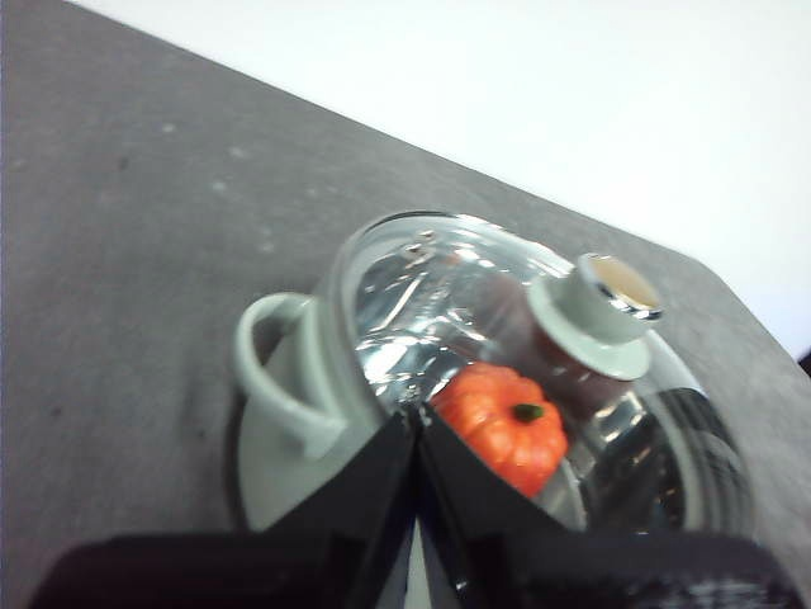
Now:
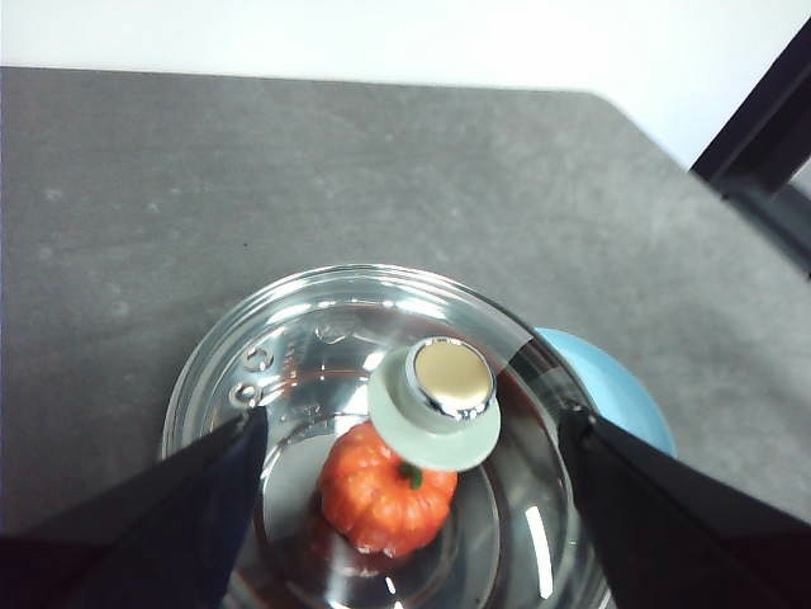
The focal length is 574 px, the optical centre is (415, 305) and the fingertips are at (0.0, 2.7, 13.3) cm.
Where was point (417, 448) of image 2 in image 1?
[573, 342]
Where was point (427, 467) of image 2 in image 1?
[577, 362]
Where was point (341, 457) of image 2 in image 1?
[460, 381]
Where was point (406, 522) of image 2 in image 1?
[513, 455]
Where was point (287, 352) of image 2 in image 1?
[430, 290]
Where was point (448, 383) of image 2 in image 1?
[620, 285]
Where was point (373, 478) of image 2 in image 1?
[490, 402]
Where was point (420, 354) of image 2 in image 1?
[594, 259]
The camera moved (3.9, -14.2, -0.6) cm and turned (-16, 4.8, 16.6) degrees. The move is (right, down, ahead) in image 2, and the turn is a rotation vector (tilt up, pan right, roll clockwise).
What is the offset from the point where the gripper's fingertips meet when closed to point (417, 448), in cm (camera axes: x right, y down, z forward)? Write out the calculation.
In image 1: (573, 342)
Lens distortion: small
Without the rotation = (573, 342) rotated by (16, -4.8, -16.6) degrees = (507, 142)
Shift in y = 142 − 448 = -306 px
Pixels from centre = 142 − 305 = -163 px
Depth = (focal length × move down − pixels from centre × move ahead) ÷ shift = (574 × (-14.2) − (-163) × (-0.6)) ÷ (-306) = (-8150.8 − 97.8) ÷ (-306) = -8248.6 ÷ (-306) = 27.0 cm
Right of the camera = (x − centre x) × depth ÷ focal length = (417 − 415) × 27.0 ÷ 574 = 0.1 cm
Down from the camera = (y − centre y) × depth ÷ focal length = (448 − 305) × 27.0 ÷ 574 = 6.7 cm
Offset = (right, down, depth) − fingertips = (0.1, 6.7, 27.0) − (0.0, 2.7, 13.3) = (0.1, 4.0, 13.7) cm
Is that point where the fingertips would close? no
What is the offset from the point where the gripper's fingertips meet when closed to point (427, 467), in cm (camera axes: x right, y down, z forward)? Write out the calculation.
In image 1: (577, 362)
Lens distortion: small
Without the rotation = (577, 362) rotated by (16, -4.8, -16.6) degrees = (516, 161)
Shift in y = 161 − 467 = -306 px
Pixels from centre = 161 − 305 = -144 px
Depth = (focal length × move down − pixels from centre × move ahead) ÷ shift = (574 × (-14.2) − (-144) × (-0.6)) ÷ (-306) = (-8150.8 − 86.4) ÷ (-306) = -8237.2 ÷ (-306) = 26.9 cm
Right of the camera = (x − centre x) × depth ÷ focal length = (427 − 415) × 26.9 ÷ 574 = 0.6 cm
Down from the camera = (y − centre y) × depth ÷ focal length = (467 − 305) × 26.9 ÷ 574 = 7.6 cm
Offset = (right, down, depth) − fingertips = (0.6, 7.6, 26.9) − (0.0, 2.7, 13.3) = (0.6, 4.9, 13.6) cm
Is that point where the fingertips would close? no
